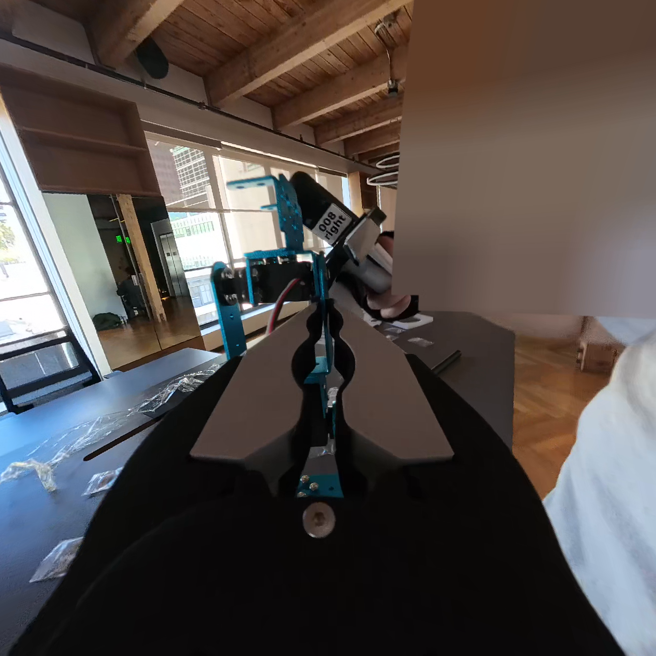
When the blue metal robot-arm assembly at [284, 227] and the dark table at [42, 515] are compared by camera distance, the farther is the dark table.
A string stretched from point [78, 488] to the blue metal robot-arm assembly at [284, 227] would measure 1.7 feet.
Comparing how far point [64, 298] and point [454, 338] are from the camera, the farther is point [64, 298].
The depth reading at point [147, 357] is 9.4 feet.
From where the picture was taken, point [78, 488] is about 1.3 feet away.
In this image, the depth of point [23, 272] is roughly 8.3 feet.
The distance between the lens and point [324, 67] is 11.7 feet.
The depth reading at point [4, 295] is 8.0 feet.
